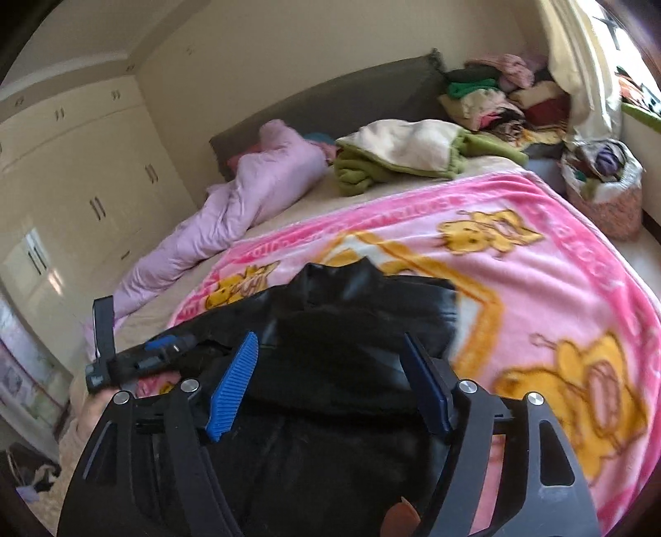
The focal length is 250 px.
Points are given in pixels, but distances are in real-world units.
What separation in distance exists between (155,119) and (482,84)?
323.5cm

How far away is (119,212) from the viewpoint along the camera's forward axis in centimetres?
175.7

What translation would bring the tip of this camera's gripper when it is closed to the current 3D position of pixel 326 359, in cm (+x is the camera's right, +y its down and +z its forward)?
(-0.4, 7.4, 17.9)

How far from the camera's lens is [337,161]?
93.5 cm

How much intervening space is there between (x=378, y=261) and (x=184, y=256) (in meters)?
0.795

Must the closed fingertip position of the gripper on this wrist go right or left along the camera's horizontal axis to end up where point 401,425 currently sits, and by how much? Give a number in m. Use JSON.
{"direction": "right", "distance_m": 0.074}

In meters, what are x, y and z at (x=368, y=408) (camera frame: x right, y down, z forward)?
(0.043, 0.149, 0.247)

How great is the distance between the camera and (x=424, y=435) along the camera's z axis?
0.660ft

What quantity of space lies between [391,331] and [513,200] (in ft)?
1.589

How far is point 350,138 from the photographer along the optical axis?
886mm

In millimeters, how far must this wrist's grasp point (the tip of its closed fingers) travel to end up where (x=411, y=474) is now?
175

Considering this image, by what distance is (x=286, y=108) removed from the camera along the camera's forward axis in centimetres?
176.7

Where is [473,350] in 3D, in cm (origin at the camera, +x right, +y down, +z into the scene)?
(17.6, 9.6, 26.3)

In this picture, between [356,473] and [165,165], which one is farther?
[165,165]

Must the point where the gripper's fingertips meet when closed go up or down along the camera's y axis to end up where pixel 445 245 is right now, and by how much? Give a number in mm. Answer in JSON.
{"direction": "up", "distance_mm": 87}

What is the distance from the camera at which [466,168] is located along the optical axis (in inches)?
29.37

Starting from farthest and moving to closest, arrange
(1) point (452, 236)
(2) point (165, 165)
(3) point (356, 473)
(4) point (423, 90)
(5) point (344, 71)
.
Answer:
(2) point (165, 165) → (5) point (344, 71) → (4) point (423, 90) → (1) point (452, 236) → (3) point (356, 473)

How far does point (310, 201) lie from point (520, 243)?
0.845 meters

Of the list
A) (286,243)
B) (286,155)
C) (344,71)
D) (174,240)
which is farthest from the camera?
(344,71)

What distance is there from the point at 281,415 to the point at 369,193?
0.772 metres

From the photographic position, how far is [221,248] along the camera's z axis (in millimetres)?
963

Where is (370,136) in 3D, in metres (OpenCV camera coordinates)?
(0.159, -0.511, 0.859)

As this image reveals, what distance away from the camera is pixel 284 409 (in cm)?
28.3

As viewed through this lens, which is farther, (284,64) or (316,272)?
(284,64)

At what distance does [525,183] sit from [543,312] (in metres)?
0.465

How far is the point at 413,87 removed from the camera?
4.706ft

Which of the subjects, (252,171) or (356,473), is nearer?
(356,473)
